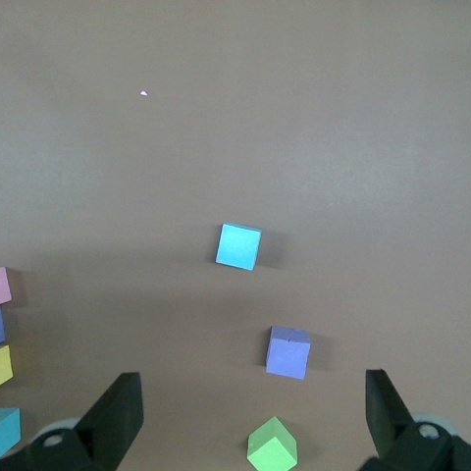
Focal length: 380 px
(1) fingertips to the blue block seen at <289, 343> under 99 centimeters?
a) Yes
b) No
Solution: a)
